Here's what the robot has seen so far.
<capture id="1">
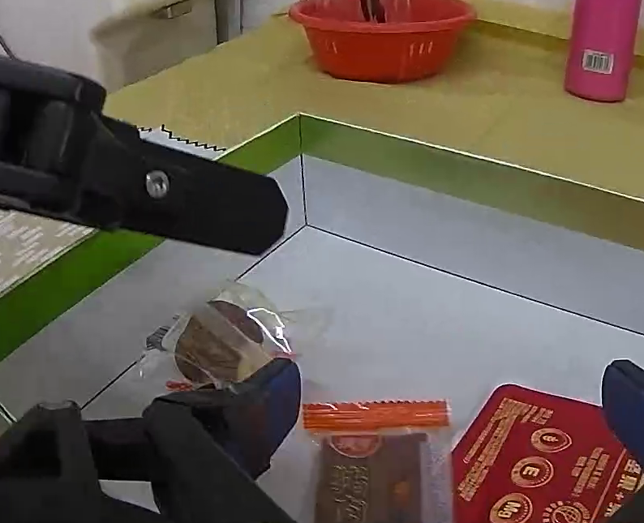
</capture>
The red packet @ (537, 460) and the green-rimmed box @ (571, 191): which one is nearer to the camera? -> red packet
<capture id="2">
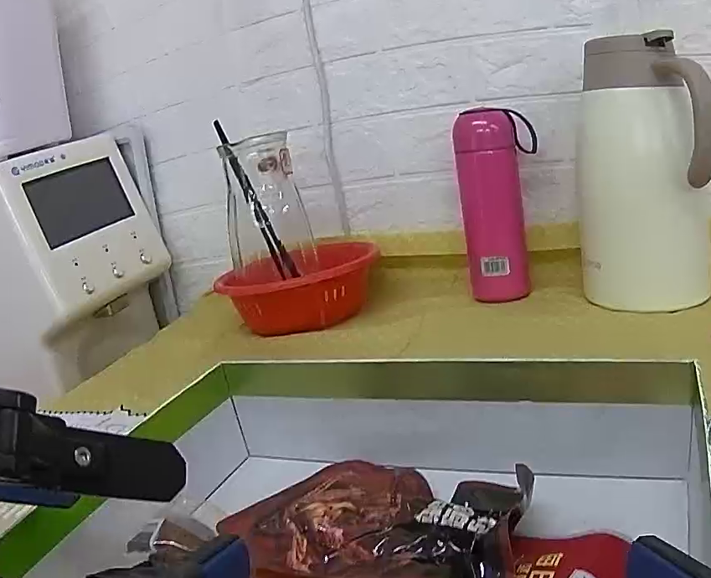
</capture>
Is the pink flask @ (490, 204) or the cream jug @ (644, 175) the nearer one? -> cream jug
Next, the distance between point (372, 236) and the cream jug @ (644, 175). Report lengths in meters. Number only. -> 0.345
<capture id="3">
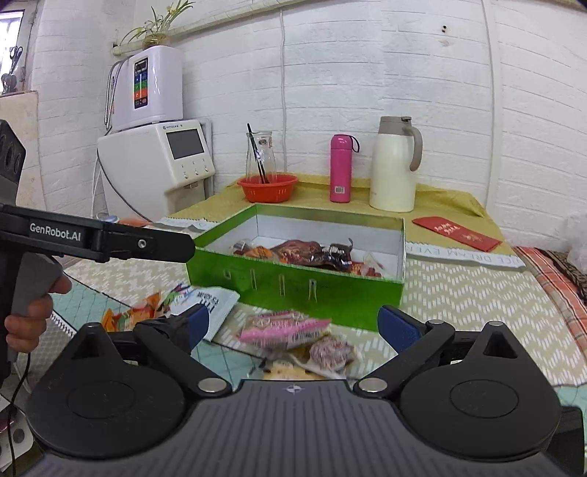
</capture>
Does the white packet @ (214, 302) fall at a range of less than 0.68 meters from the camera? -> yes
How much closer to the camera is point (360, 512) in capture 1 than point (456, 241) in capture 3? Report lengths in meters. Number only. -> 0.316
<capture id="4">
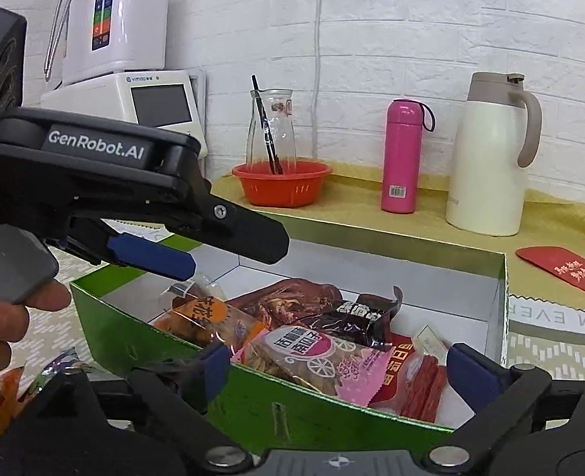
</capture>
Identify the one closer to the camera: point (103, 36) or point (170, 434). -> point (170, 434)
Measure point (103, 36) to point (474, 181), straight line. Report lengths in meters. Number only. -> 0.823
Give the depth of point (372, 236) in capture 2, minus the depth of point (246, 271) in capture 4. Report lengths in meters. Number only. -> 0.341
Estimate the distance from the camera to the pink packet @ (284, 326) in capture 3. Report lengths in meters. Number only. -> 0.230
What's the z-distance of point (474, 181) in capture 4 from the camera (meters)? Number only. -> 0.543
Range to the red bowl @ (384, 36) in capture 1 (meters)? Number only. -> 0.504
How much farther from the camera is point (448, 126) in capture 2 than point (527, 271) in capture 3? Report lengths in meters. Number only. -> 0.328
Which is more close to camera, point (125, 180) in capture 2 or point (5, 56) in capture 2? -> point (5, 56) in capture 2
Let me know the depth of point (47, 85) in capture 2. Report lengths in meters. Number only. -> 0.771
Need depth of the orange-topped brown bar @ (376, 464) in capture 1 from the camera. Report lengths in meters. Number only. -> 0.203
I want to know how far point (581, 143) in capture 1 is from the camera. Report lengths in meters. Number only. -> 0.436
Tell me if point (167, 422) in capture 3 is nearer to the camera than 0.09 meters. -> yes
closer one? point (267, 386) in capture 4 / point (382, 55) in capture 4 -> point (267, 386) in capture 4
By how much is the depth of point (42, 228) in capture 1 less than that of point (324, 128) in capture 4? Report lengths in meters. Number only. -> 0.393
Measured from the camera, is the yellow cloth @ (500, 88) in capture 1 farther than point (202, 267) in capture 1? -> yes
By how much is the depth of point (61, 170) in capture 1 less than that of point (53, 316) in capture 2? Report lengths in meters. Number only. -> 0.605
